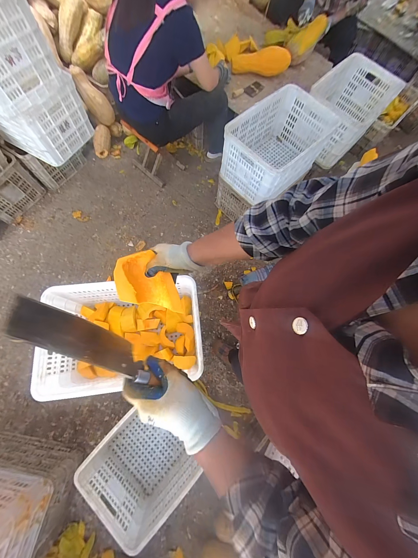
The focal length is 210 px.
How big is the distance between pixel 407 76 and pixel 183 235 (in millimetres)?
2270

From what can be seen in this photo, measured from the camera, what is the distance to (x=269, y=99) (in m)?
1.061

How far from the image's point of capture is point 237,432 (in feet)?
3.802

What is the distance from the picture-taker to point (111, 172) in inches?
63.54

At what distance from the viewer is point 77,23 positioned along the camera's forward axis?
1.279 meters

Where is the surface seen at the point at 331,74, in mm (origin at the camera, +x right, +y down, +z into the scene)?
(638, -1065, 1121)

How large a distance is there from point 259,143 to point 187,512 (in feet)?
6.686

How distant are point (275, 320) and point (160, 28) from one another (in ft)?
3.858

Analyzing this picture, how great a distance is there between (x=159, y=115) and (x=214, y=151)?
1.635 feet

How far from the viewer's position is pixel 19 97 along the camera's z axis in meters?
0.922

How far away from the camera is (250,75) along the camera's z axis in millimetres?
1266

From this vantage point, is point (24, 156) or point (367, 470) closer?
point (367, 470)

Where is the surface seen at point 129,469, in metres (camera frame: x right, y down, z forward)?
(-0.407, 0.980, 1.106)

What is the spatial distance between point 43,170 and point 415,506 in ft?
6.381

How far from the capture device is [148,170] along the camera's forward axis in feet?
5.206

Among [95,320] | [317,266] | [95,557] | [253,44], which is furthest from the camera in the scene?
[253,44]

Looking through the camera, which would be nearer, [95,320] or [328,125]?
[95,320]

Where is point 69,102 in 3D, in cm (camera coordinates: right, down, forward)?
(-70.9, -90.2, 109.5)

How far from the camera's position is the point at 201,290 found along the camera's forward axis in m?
1.416

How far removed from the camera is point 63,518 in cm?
102.5

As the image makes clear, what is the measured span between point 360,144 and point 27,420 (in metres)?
2.750

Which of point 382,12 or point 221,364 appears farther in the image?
point 382,12

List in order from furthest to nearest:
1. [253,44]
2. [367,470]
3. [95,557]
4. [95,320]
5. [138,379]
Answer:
[253,44]
[95,557]
[95,320]
[138,379]
[367,470]
